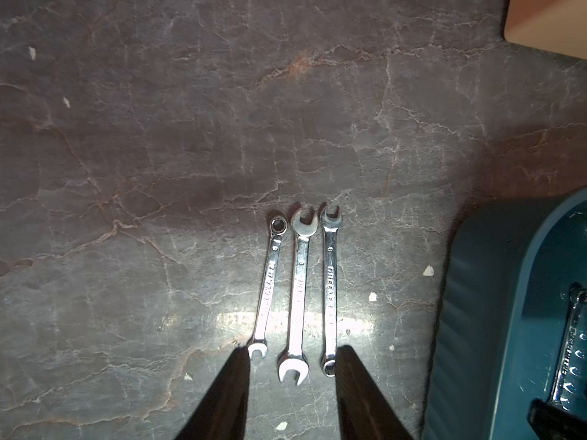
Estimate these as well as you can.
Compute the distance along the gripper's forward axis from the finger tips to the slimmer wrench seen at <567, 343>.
Approximately 8.3 centimetres
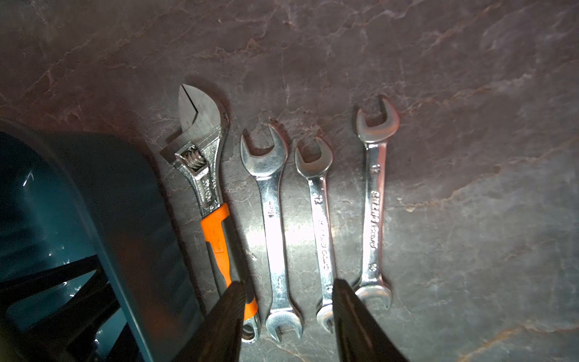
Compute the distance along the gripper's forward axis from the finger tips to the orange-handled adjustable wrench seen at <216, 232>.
Approximately 5.9 centimetres
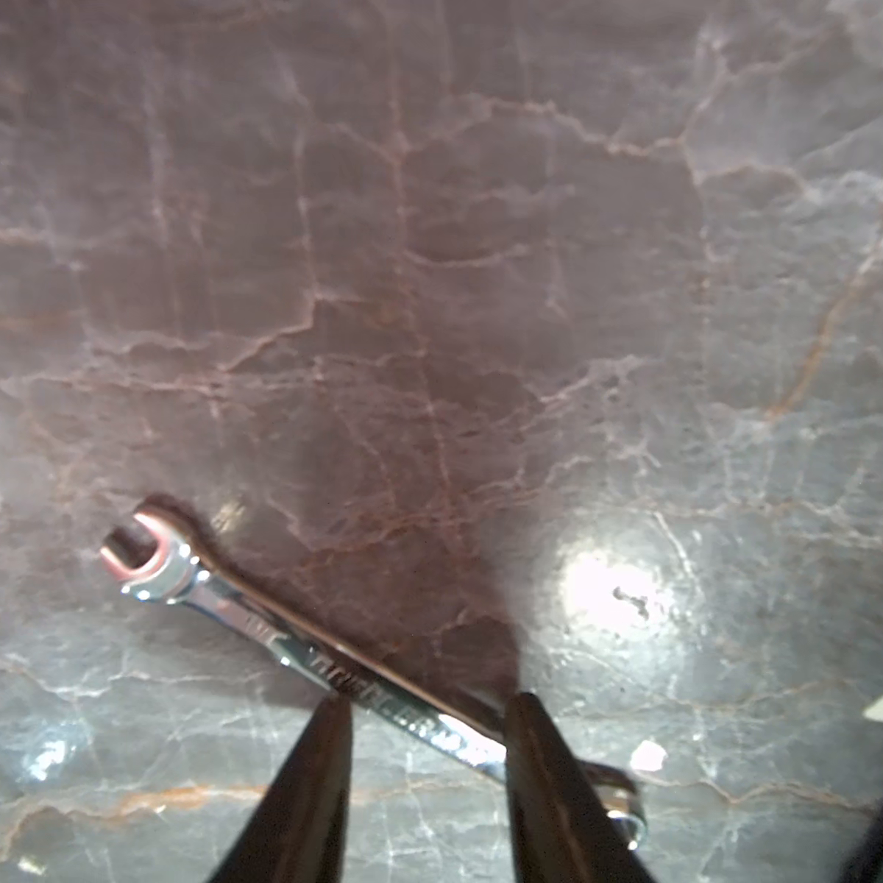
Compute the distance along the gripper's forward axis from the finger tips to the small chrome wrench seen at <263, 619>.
Approximately 0.8 centimetres
